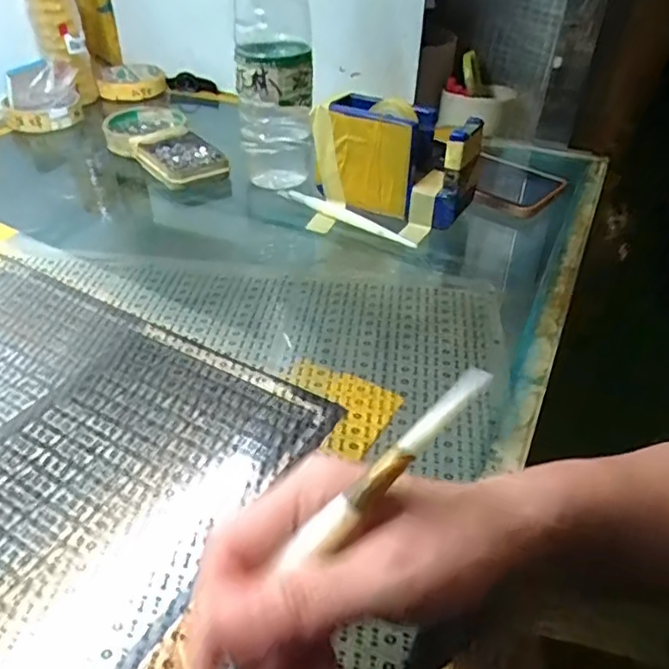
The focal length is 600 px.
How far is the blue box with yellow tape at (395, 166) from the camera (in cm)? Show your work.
Edges: (314, 144), (478, 177)
Actual size ≈ 13.9 cm
Size in the image = √((478 - 314)² + (177 - 144)²) = 167 px
Distance = focal length · actual size / size in the image = 600 · 13.9 / 167 = 49.9 cm
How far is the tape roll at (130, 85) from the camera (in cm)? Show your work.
Edges: (96, 82), (166, 83)
Actual size ≈ 8.9 cm
Size in the image = √((166 - 96)² + (83 - 82)²) = 70 px
Distance = focal length · actual size / size in the image = 600 · 8.9 / 70 = 76.3 cm
